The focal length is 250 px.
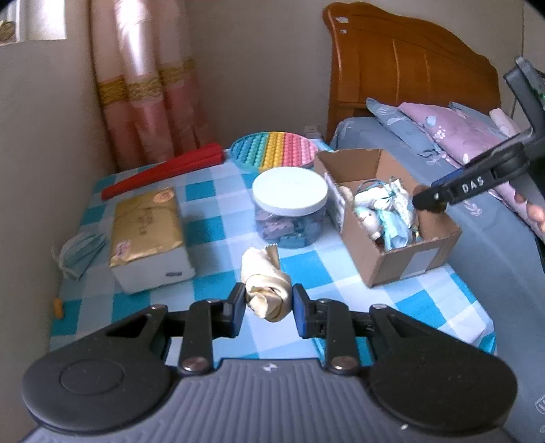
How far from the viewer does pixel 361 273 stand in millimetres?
297

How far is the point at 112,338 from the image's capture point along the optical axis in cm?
6.2

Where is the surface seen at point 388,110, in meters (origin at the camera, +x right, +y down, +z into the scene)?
(0.549, -0.553, 0.997)

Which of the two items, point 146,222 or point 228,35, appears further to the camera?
point 228,35

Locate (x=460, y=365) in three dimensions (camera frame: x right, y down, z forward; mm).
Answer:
(51, 37, 46)

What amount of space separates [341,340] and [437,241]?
0.253 m

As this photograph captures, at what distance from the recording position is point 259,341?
0.799 feet

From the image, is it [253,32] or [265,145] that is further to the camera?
[253,32]

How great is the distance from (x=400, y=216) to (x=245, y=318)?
254mm

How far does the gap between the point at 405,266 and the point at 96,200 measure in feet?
1.841

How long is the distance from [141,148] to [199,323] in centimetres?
68.9

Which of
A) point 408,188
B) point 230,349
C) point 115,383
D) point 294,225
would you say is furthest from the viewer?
point 408,188

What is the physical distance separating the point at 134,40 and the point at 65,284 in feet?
1.667

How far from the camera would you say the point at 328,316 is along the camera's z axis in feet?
0.291

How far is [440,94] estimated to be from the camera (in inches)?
44.59

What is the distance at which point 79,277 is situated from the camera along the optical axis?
296 millimetres

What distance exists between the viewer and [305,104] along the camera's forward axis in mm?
1212

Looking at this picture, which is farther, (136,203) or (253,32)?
(253,32)

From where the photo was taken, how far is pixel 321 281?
0.300 meters

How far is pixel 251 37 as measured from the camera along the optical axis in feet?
3.007

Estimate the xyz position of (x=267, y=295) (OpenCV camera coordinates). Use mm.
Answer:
(-2, 36, 137)

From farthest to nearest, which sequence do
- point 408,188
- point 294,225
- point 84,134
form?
point 84,134 > point 408,188 > point 294,225

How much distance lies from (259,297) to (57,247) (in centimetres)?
37.1
